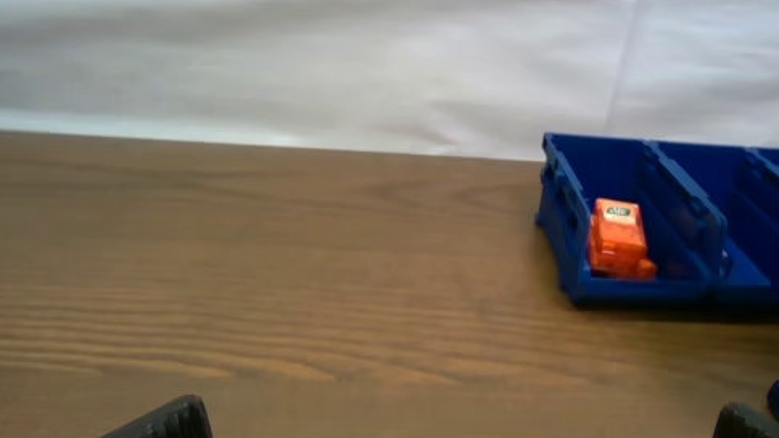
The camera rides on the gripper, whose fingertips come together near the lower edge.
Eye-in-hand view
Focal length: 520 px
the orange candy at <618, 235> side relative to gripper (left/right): Right
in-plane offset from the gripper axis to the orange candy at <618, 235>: 0.111 metres to the right, 0.104 metres down
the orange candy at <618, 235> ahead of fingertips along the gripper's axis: 0.302 metres
